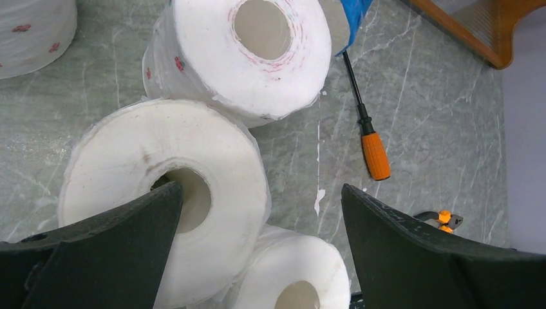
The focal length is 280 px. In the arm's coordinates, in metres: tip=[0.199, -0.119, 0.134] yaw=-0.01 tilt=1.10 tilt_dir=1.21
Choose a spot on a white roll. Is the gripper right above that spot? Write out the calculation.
White roll: at (167, 138)
Going straight down, the gripper lands at: (239, 188)
Gap right in the picture ~ -0.043 m
Gap up in the picture ~ 0.027 m
Picture right, in the arm's axes = (cos(yaw), sin(yaw)) = (cos(-0.01), sin(-0.01)) = (1.000, -0.010)
Picture up, in the arm's axes = (-sin(yaw), cos(yaw)) = (0.010, 1.000)
Move = gap right * picture right + gap up * picture up = -0.043 * (1.000, -0.010) + 0.027 * (0.010, 1.000) = (-0.043, 0.027) m
New position = tip + move = (0.199, -0.119) + (-0.043, 0.027) = (0.156, -0.092) m
Distance to move = sqrt((-0.043)**2 + 0.027**2) = 0.051 m
Lined up (within 0.02 m)? 0.051 >= 0.02, so no
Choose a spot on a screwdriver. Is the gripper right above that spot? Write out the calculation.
Screwdriver: at (374, 151)
Going straight down, the gripper lands at: (239, 188)
Gap right in the picture ~ 0.237 m
Gap up in the picture ~ 0.047 m
Picture right, in the arm's axes = (cos(yaw), sin(yaw)) = (cos(-0.01), sin(-0.01)) = (1.000, -0.010)
Picture up, in the arm's axes = (-sin(yaw), cos(yaw)) = (0.010, 1.000)
Move = gap right * picture right + gap up * picture up = 0.237 * (1.000, -0.010) + 0.047 * (0.010, 1.000) = (0.237, 0.045) m
New position = tip + move = (0.199, -0.119) + (0.237, 0.045) = (0.436, -0.074) m
Distance to move = sqrt(0.237**2 + 0.045**2) = 0.241 m
Lined up (within 0.02 m)? 0.241 >= 0.02, so no
